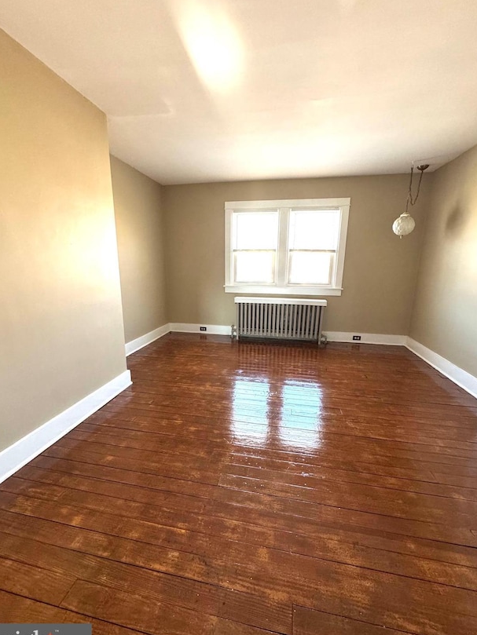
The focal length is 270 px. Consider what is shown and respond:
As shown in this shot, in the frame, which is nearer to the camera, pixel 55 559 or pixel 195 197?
pixel 55 559

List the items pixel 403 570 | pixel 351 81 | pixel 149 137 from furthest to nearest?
pixel 149 137
pixel 351 81
pixel 403 570

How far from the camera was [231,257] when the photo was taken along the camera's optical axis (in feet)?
15.4

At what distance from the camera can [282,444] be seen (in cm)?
197

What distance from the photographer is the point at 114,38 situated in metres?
1.62

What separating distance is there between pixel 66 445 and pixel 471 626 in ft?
7.64

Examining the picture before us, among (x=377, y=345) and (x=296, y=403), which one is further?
(x=377, y=345)

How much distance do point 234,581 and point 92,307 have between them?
2.13m

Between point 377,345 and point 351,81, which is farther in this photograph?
point 377,345

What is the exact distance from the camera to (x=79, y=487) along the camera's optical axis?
1558mm

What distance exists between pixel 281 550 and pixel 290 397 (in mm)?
1511

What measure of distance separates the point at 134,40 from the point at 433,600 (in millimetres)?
3150

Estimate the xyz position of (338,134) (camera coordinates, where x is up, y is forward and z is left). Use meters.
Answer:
(1.85, 2.80, -1.01)

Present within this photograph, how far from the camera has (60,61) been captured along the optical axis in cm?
180

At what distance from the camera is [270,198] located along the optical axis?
441 cm

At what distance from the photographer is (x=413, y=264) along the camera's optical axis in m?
4.24

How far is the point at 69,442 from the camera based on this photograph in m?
1.96

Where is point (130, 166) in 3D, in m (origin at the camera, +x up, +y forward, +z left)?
(2.06, 3.73, 1.48)

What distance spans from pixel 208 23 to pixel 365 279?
376cm

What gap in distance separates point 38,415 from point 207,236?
365 cm

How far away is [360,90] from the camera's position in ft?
6.87

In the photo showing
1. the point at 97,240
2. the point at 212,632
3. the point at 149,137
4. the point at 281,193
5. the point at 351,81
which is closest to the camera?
the point at 212,632

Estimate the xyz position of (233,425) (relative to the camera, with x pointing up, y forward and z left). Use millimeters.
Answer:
(-893, 2187, 39)
